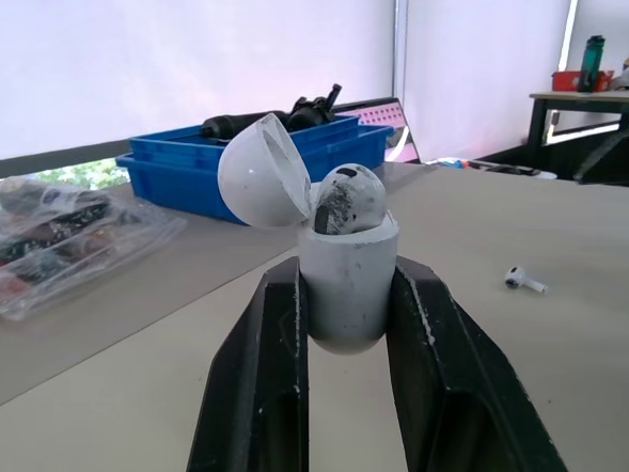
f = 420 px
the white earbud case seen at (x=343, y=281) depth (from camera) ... 3.1 inches
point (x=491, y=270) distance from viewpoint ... 13.1 inches
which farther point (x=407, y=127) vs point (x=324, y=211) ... point (x=407, y=127)
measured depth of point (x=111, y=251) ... 13.9 inches
